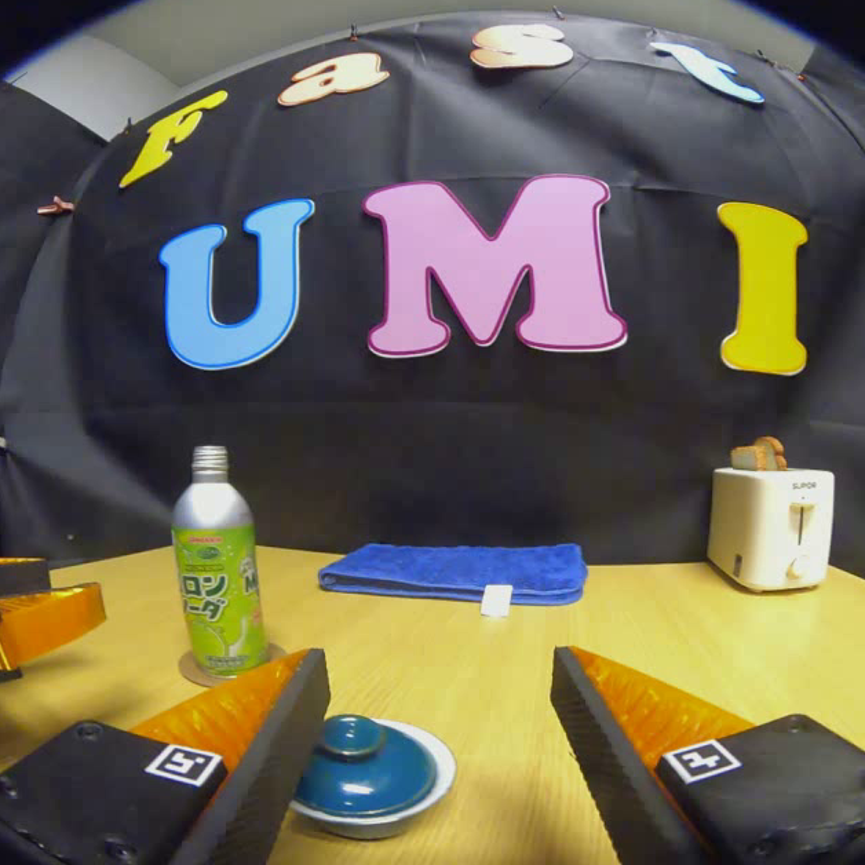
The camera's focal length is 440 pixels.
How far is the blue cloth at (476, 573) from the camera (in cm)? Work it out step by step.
Physical size: about 36.0 cm
Opposite edges: (320, 575), (586, 573)
Size in the image = sqrt((586 - 320)^2 + (575 - 573)^2) = 266 px
Distance from the camera = focal length * physical size / size in the image = 440 * 36.0 / 266 = 59.5 cm
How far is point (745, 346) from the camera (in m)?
0.515
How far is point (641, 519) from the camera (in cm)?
63.5
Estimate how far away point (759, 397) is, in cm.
53.2
